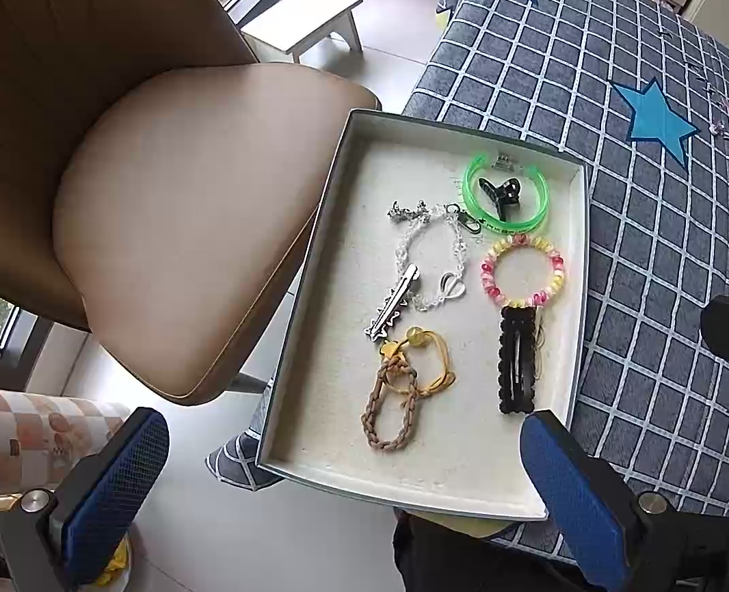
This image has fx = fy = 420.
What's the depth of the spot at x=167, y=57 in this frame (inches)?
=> around 21.1 in
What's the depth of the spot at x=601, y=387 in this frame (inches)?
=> around 11.9 in
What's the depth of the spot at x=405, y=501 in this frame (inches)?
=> around 10.4 in
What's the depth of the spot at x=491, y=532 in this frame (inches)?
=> around 10.8 in
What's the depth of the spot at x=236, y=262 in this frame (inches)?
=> around 18.2 in
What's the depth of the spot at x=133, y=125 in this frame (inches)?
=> around 20.9 in
